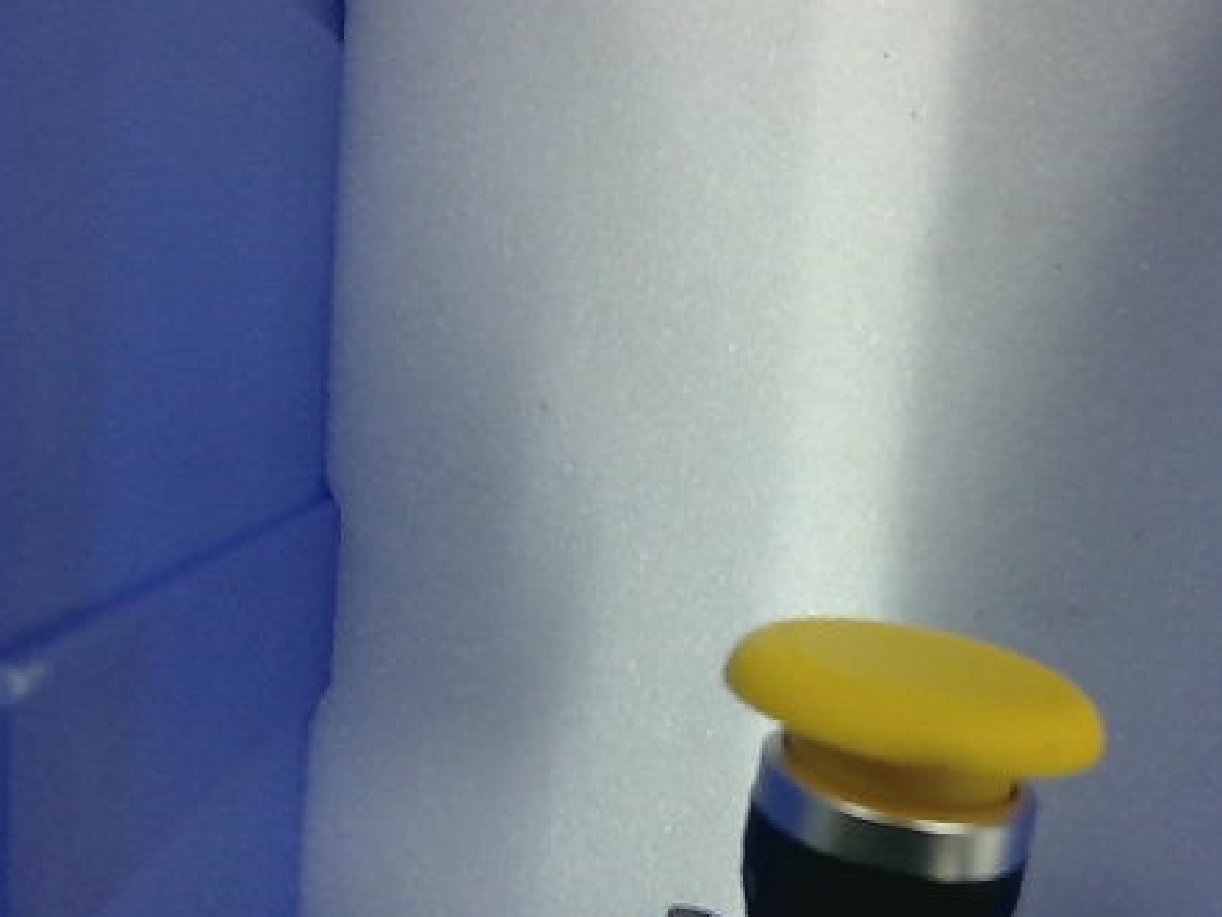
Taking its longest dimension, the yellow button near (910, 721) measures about 4cm.
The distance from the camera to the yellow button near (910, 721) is 13cm.
